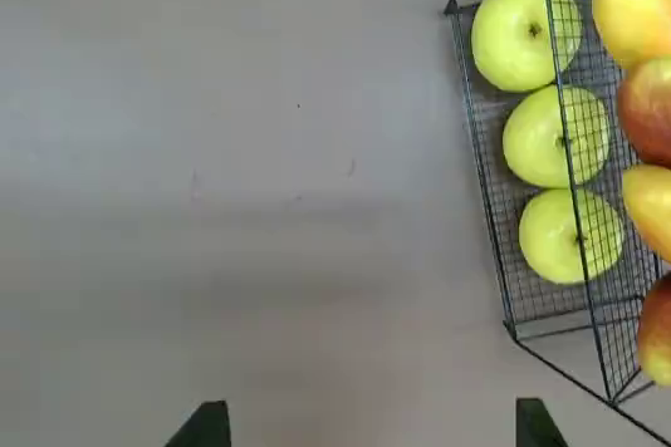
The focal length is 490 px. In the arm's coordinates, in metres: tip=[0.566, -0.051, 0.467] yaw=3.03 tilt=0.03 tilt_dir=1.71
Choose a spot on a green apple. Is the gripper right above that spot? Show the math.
Green apple: at (512, 50)
Spot straight below the gripper: (395, 221)
Offset right in the image ≈ 0.119 m
Offset up in the image ≈ 0.183 m
Image right, in the arm's axes = (cos(yaw), sin(yaw)) = (cos(3.03), sin(3.03)) = (-0.994, 0.111)
Image up, in the arm's axes = (-sin(yaw), cos(yaw)) = (-0.111, -0.994)
Move = offset right · image right + offset up · image up = 0.119 · (-0.994, 0.111) + 0.183 · (-0.111, -0.994) = (-0.139, -0.169) m
Target = tip + move = (0.566, -0.051) + (-0.139, -0.169) = (0.427, -0.220) m
Length of the move = √((-0.139)² + (-0.169)²) = 0.219 m
Lined up (within 0.02 m)? 0.219 ≥ 0.02, so no
